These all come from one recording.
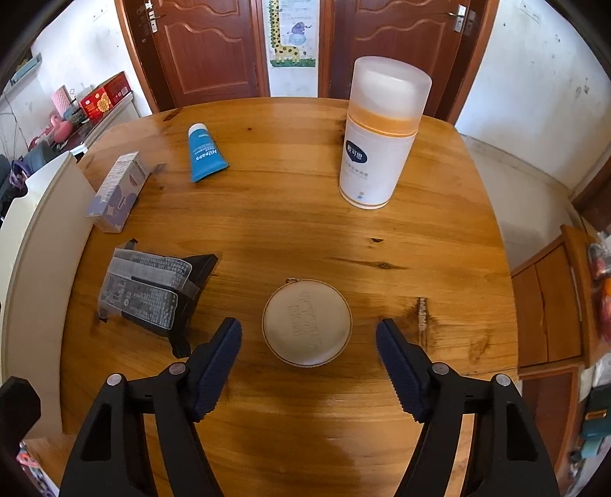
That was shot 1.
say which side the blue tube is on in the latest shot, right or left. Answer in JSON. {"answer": "left"}
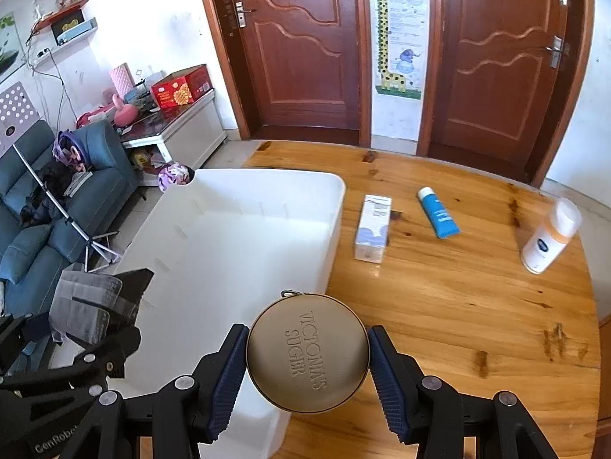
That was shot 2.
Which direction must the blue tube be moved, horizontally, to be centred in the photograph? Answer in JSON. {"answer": "left"}
